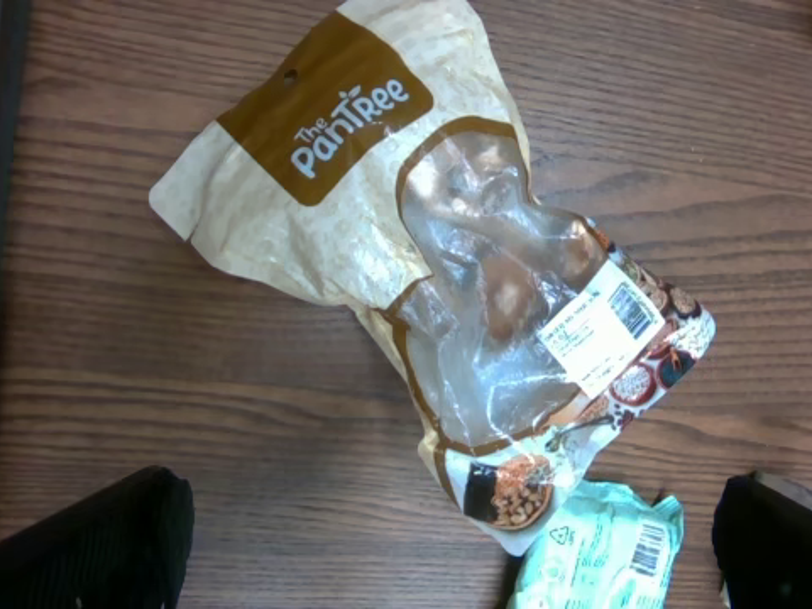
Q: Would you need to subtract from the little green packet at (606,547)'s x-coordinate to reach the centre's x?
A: yes
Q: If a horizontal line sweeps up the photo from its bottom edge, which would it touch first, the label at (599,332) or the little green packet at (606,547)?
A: the little green packet
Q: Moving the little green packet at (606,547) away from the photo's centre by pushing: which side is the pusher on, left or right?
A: left
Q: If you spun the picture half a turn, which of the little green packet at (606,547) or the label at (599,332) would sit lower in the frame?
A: the label
